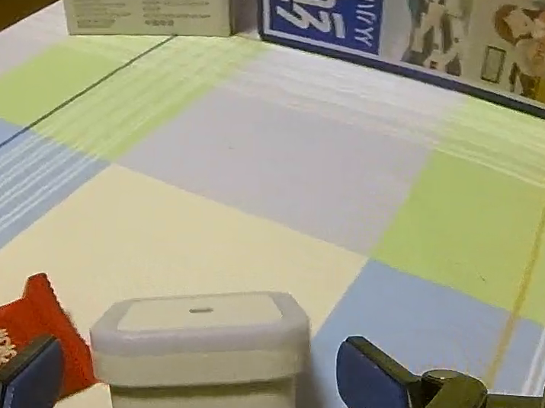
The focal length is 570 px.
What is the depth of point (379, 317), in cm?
21.9
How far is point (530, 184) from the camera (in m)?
0.27
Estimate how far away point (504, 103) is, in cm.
32.9
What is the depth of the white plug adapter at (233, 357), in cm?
16.1
